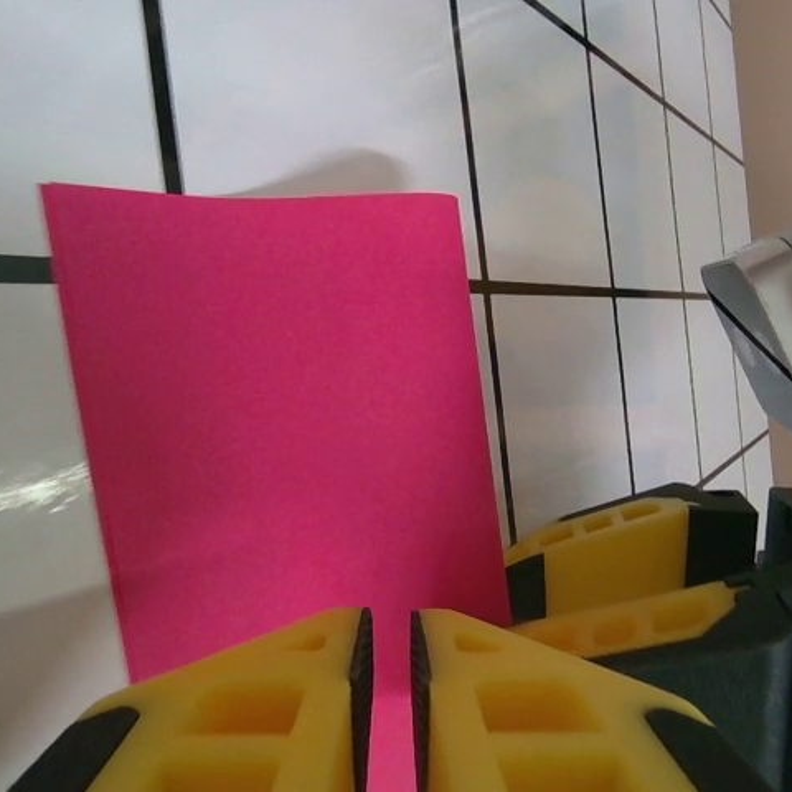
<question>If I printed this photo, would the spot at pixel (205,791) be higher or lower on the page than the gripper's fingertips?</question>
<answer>In the photo, the spot at pixel (205,791) appears lower than the gripper's fingertips.</answer>
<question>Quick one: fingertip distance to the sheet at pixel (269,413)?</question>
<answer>2.0 in from the fingertips.</answer>
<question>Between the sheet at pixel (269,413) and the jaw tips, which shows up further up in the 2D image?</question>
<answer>The sheet at pixel (269,413) is further up in the 2D image.</answer>
